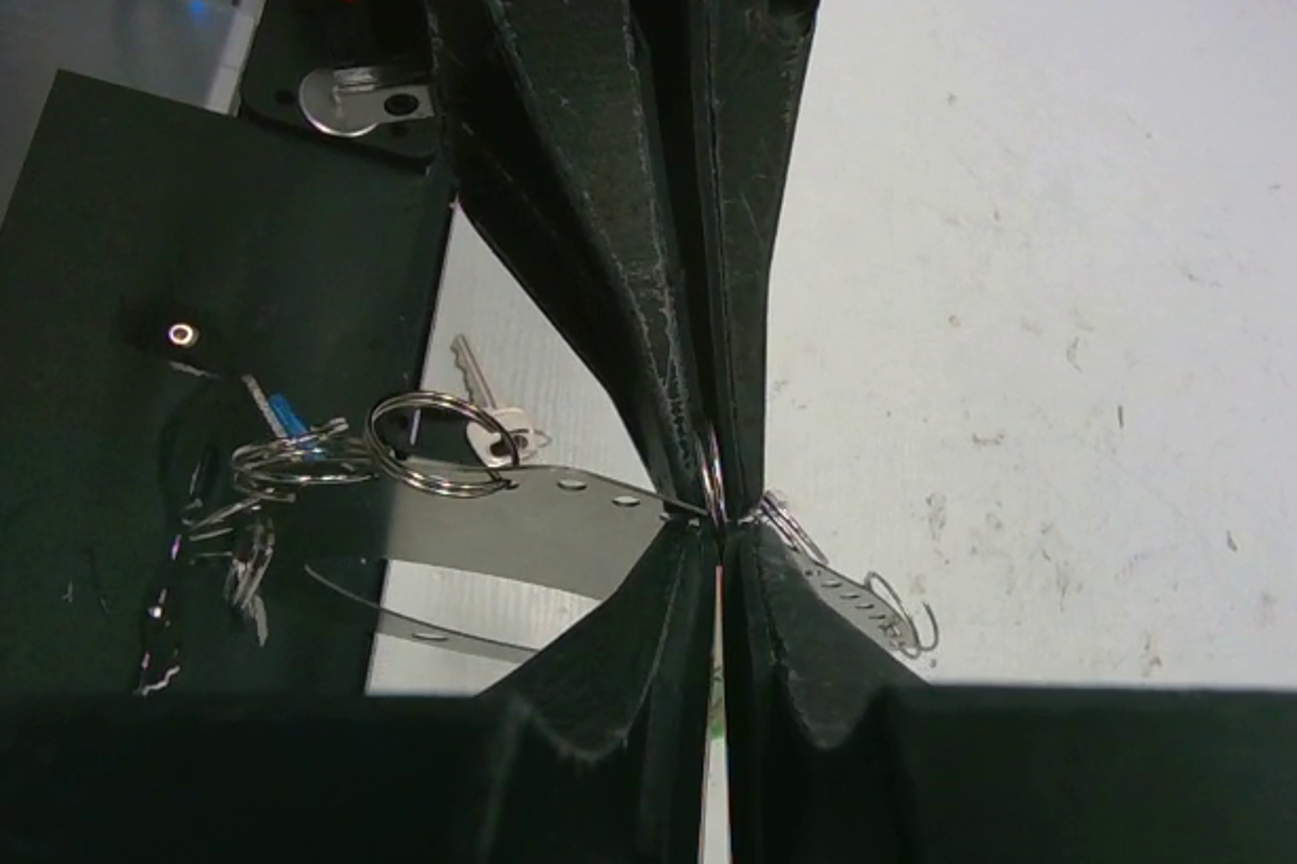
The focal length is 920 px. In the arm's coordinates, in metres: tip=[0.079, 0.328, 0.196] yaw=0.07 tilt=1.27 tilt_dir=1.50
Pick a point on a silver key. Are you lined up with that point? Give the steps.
Silver key: at (482, 396)
Where the gripper would land if it went straight down: (716, 544)
Error right in the image ~ -0.014 m
Error up in the image ~ 0.097 m
Image right, in the arm's axes = (cos(yaw), sin(yaw)) = (cos(0.07), sin(0.07)) = (0.998, 0.070)
Image up, in the arm's axes = (-sin(yaw), cos(yaw)) = (-0.070, 0.998)
Move = error right * image right + error up * image up = -0.014 * (0.998, 0.070) + 0.097 * (-0.070, 0.998) = (-0.021, 0.096) m
Target = tip + move = (0.079, 0.328) + (-0.021, 0.096) = (0.058, 0.424) m
Distance to move = sqrt((-0.021)**2 + 0.096**2) = 0.098 m
Lined up (within 0.02 m)? 0.098 >= 0.02, so no
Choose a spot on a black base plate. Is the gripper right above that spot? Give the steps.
Black base plate: at (58, 349)
Where the gripper would land if it went straight down: (716, 544)
Error right in the image ~ -0.146 m
Error up in the image ~ 0.090 m
Image right, in the arm's axes = (cos(yaw), sin(yaw)) = (cos(0.07), sin(0.07)) = (0.998, 0.070)
Image up, in the arm's axes = (-sin(yaw), cos(yaw)) = (-0.070, 0.998)
Move = error right * image right + error up * image up = -0.146 * (0.998, 0.070) + 0.090 * (-0.070, 0.998) = (-0.152, 0.080) m
Target = tip + move = (0.079, 0.328) + (-0.152, 0.080) = (-0.073, 0.408) m
Distance to move = sqrt((-0.152)**2 + 0.080**2) = 0.172 m
Lined up (within 0.02 m)? 0.172 >= 0.02, so no
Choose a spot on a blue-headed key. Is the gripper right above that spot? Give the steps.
Blue-headed key: at (286, 417)
Where the gripper would land if it went straight down: (716, 544)
Error right in the image ~ -0.078 m
Error up in the image ~ 0.078 m
Image right, in the arm's axes = (cos(yaw), sin(yaw)) = (cos(0.07), sin(0.07)) = (0.998, 0.070)
Image up, in the arm's axes = (-sin(yaw), cos(yaw)) = (-0.070, 0.998)
Move = error right * image right + error up * image up = -0.078 * (0.998, 0.070) + 0.078 * (-0.070, 0.998) = (-0.083, 0.072) m
Target = tip + move = (0.079, 0.328) + (-0.083, 0.072) = (-0.004, 0.400) m
Distance to move = sqrt((-0.083)**2 + 0.072**2) = 0.110 m
Lined up (within 0.02 m)? 0.110 >= 0.02, so no
